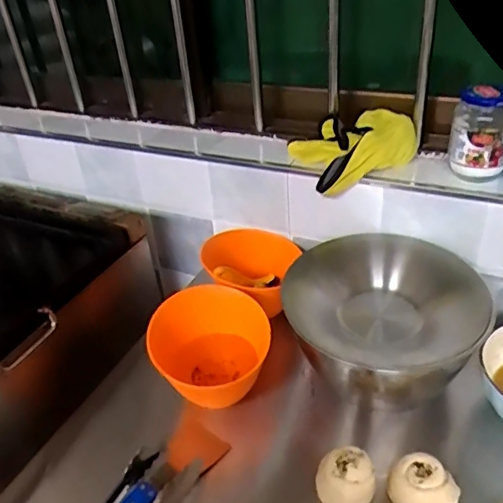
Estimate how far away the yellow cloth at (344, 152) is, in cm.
82.0
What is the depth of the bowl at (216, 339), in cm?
73.0
